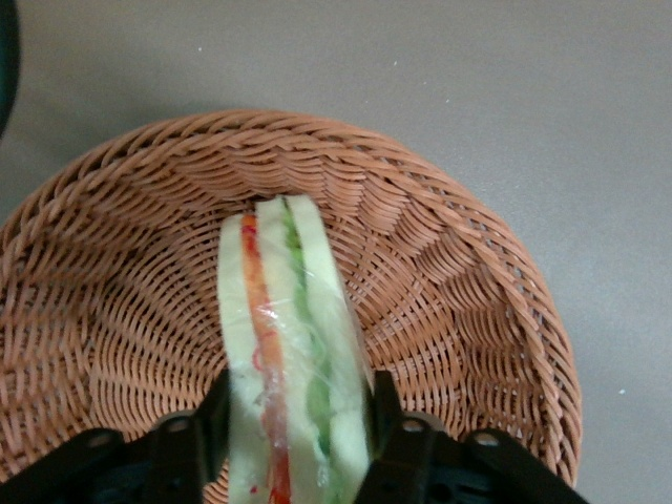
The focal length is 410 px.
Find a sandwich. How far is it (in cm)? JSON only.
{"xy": [289, 347], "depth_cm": 14.7}
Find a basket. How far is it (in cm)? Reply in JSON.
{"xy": [452, 284], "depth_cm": 20.1}
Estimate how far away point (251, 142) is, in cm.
16.7
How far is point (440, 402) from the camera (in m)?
0.223
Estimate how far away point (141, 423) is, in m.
0.235
